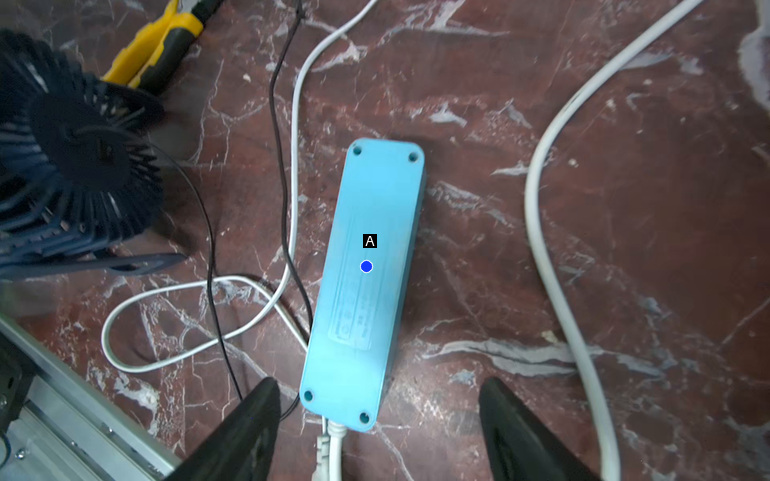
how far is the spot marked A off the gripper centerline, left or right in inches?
left by 0.3
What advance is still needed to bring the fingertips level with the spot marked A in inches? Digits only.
3.1
